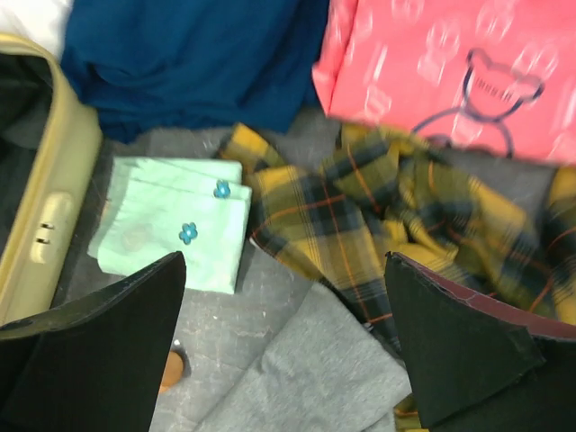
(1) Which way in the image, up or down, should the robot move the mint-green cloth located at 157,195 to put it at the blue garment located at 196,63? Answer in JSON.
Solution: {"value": "up"}
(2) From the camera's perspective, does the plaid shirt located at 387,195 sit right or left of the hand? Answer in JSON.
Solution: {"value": "right"}
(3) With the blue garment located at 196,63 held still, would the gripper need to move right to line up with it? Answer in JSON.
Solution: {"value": false}
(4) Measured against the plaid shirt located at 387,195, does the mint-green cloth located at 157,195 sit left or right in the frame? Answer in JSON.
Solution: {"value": "left"}
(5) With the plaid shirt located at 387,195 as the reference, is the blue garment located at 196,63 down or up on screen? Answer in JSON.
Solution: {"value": "up"}
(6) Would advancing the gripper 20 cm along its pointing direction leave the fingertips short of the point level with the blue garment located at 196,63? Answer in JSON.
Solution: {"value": true}
